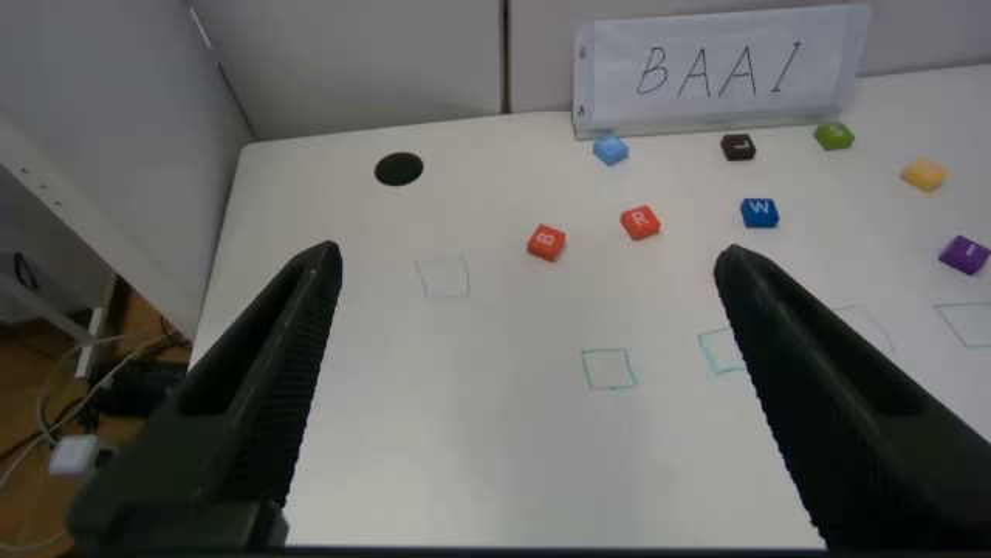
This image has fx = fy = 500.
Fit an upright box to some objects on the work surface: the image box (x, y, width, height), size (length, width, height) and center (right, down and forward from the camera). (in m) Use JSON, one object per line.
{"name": "red cube", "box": [526, 225, 39, 37], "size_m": [0.032, 0.031, 0.017], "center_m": [0.053, -0.034, 0.516]}
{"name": "red cube", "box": [621, 206, 40, 34], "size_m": [0.033, 0.030, 0.016], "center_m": [0.152, -0.056, 0.529]}
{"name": "blue cube", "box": [740, 198, 39, 30], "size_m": [0.034, 0.027, 0.017], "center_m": [0.277, -0.067, 0.534]}

